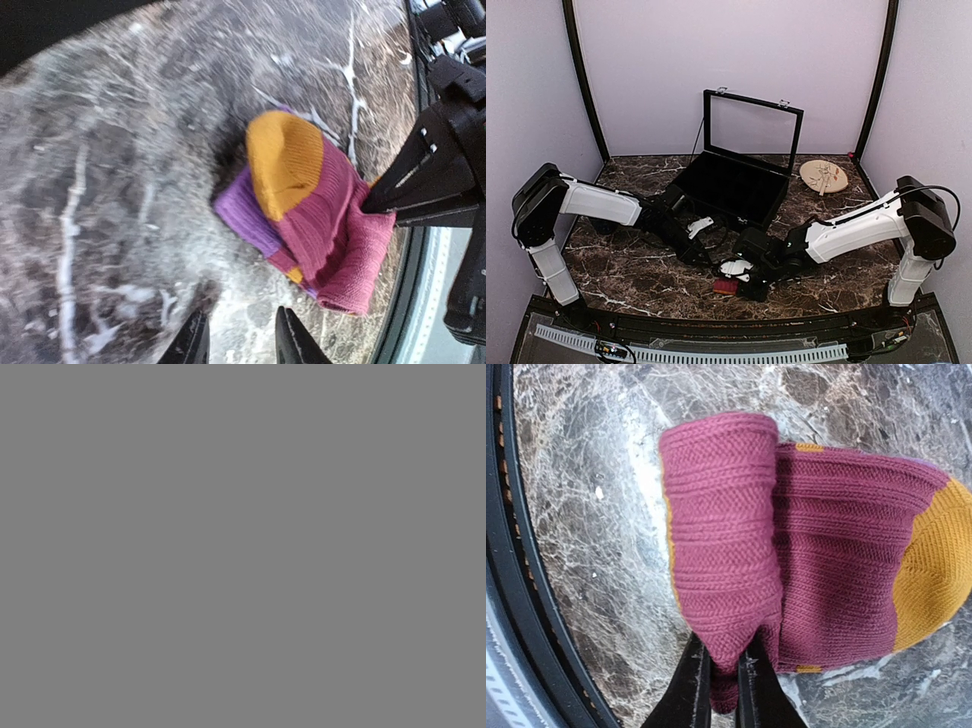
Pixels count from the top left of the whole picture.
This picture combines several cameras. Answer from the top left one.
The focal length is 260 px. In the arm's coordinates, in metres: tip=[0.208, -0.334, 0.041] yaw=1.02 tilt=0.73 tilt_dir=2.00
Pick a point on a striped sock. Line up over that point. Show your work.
Striped sock: at (304, 205)
Spot straight below the gripper: (213, 299)
Gap right in the image ≈ 0.041 m
Gap up in the image ≈ 0.046 m
Image right, in the arm's axes = (cos(yaw), sin(yaw)) = (cos(1.02), sin(1.02)) = (0.523, 0.852)
Image up, in the arm's axes = (-sin(yaw), cos(yaw)) = (-0.852, 0.523)
Move = gap right × image right + gap up × image up = 0.041 × (0.523, 0.852) + 0.046 × (-0.852, 0.523) = (-0.018, 0.059) m
Goal = tip + move = (0.208, -0.334) + (-0.018, 0.059) = (0.190, -0.275) m
Length of the move = √((-0.018)² + 0.059²) = 0.062 m
Lined up already (within 0.02 m)? 0.062 ≥ 0.02, so no
